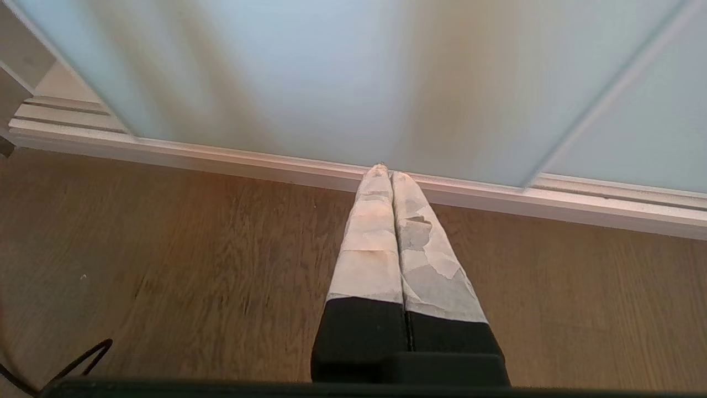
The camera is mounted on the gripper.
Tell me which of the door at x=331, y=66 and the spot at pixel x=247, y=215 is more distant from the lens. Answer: the spot at pixel x=247, y=215
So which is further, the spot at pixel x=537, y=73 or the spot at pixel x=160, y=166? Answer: the spot at pixel x=160, y=166
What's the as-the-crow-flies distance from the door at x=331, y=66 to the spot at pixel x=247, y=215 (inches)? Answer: 15.8 in
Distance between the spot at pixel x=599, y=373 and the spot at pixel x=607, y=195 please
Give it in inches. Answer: 13.1 in
